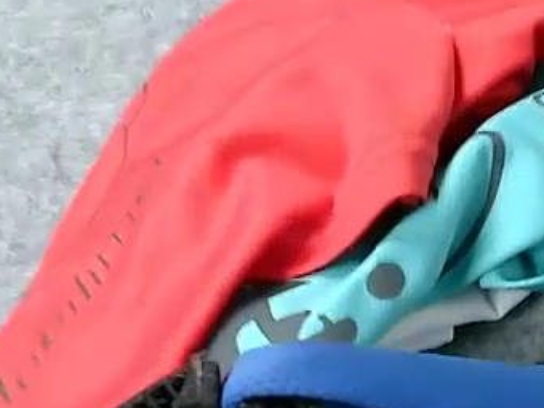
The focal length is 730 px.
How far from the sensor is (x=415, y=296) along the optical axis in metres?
0.170

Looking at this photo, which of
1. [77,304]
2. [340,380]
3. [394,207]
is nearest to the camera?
[340,380]

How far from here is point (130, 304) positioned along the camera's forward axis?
7.75 inches

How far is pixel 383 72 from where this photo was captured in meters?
0.192

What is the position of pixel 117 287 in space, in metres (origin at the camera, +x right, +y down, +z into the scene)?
(-0.044, 0.024, 0.204)

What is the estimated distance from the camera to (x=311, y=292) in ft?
0.567

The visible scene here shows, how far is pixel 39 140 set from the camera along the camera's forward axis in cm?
34.4

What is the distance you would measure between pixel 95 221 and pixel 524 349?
0.136m

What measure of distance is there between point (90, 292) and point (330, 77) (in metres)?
0.092

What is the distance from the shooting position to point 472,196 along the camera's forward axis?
182 mm

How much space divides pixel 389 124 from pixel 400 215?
2.3cm

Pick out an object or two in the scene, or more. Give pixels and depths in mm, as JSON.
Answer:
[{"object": "red shirt", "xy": [290, 128], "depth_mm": 191}]

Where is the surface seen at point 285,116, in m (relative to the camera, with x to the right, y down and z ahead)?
(0.004, -0.023, 0.193)

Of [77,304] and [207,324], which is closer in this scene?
[207,324]

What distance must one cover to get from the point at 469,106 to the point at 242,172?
0.061 metres

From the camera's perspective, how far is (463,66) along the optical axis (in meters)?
0.193

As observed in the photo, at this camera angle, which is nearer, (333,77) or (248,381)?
(248,381)

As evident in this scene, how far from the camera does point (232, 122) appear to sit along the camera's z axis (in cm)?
19.8
